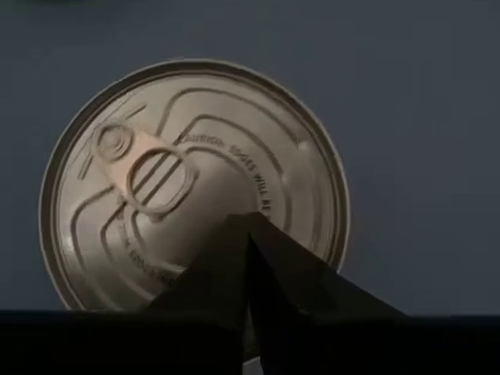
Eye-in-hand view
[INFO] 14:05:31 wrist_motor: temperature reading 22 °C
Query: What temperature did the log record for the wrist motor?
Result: The log recorded a wrist motor temperature of 22 °C.
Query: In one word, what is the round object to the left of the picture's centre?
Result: Can
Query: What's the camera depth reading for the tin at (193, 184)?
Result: Depth: 11.5 cm.
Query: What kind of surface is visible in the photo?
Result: It is a plain, dark blue-grey surface.
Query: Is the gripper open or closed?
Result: Nearly or fully closed
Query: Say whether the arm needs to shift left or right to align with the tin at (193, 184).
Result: Left, as far as I can tell.
